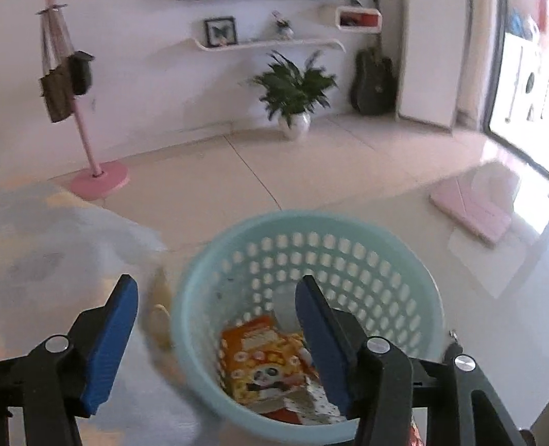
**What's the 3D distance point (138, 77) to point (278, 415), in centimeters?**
It comes to 175.5 centimeters.

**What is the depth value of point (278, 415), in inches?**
It's about 12.3 inches away.

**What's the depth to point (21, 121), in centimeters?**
Somewhere near 130.9 centimeters.

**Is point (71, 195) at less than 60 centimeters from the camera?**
Yes.

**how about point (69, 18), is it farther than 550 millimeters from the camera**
Yes.

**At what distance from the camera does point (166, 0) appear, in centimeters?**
131.1 centimeters, roughly.

